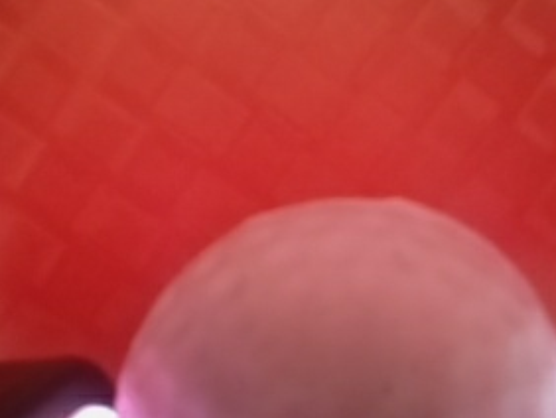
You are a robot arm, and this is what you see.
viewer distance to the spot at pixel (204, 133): 8 cm
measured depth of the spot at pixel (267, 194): 8 cm
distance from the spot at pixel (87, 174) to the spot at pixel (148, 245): 1 cm
